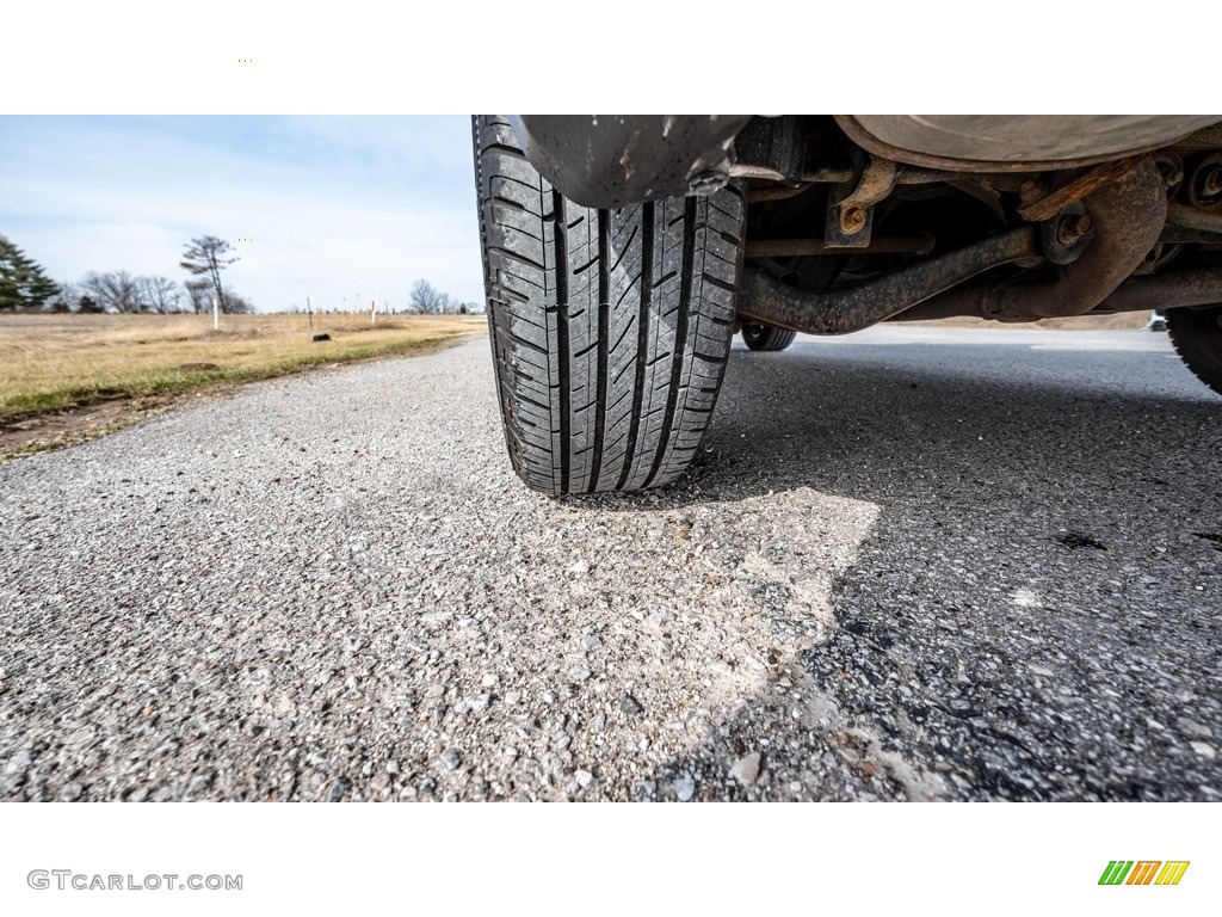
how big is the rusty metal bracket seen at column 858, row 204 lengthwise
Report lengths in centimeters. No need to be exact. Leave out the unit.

10

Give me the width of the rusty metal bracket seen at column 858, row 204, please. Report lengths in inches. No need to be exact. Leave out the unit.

2

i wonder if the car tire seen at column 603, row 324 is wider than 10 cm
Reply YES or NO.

YES

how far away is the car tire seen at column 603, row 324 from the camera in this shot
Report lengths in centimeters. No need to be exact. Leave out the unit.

62

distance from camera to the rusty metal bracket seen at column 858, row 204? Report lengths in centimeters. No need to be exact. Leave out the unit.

59

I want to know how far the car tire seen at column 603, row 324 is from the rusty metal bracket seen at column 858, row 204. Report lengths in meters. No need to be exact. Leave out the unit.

0.28

